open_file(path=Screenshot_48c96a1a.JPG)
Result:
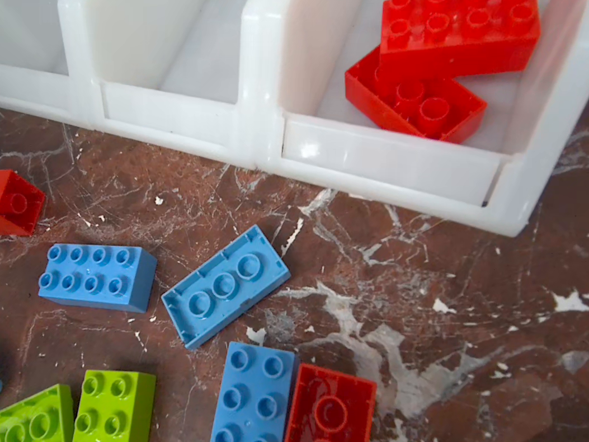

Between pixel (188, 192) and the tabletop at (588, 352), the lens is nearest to the tabletop at (588, 352).
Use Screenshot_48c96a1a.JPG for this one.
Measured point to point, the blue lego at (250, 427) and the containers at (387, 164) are 123 mm apart.
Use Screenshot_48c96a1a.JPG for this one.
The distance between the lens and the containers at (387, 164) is 176 mm.
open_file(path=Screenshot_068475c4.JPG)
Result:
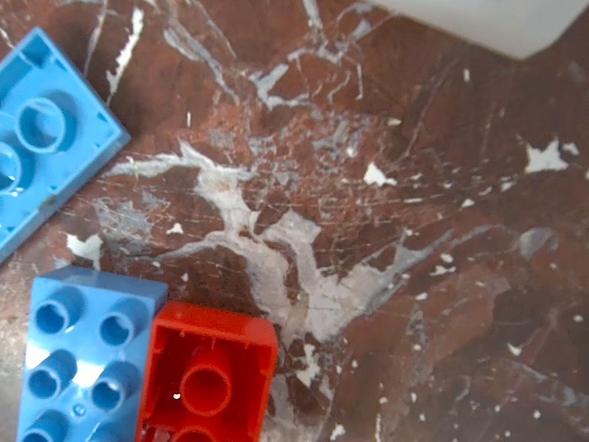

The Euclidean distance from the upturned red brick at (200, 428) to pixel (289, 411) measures 36 mm.
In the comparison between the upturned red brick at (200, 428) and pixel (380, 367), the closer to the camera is the upturned red brick at (200, 428).
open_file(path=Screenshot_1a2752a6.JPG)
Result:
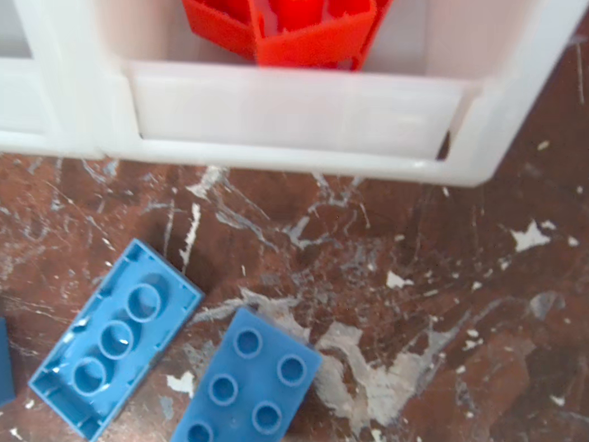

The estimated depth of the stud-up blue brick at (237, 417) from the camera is 118 mm.
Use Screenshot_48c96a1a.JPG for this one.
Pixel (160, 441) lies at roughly 177 mm from the camera.
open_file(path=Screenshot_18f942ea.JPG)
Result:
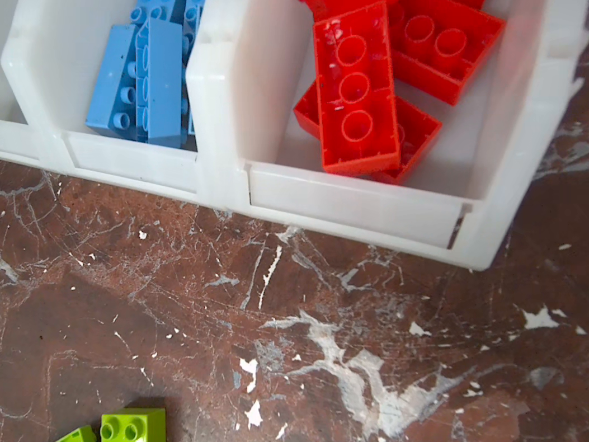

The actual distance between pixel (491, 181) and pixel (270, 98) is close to 105 mm.
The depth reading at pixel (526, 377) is 178 mm.
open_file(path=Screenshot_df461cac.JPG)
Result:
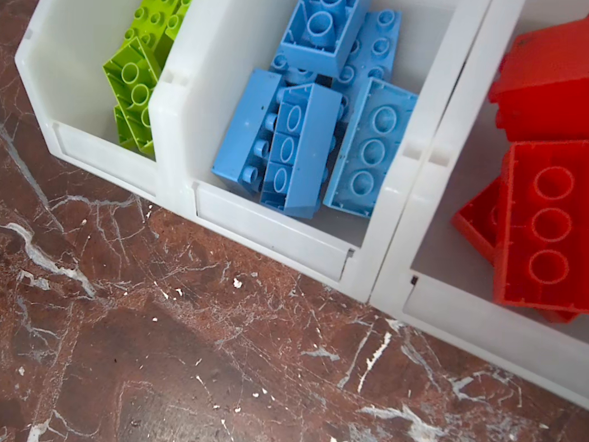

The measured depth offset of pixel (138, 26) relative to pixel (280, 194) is 51 mm.
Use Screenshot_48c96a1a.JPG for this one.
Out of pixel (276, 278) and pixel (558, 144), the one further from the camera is pixel (276, 278).
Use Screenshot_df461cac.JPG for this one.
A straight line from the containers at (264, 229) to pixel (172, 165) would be 61 mm long.
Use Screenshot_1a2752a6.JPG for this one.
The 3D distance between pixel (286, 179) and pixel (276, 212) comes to 13 mm.
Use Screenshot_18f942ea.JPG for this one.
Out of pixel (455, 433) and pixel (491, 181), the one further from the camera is pixel (455, 433).
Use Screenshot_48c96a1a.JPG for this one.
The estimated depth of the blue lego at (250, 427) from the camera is 157 mm.
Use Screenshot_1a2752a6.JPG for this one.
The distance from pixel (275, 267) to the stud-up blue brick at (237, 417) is 52 mm.
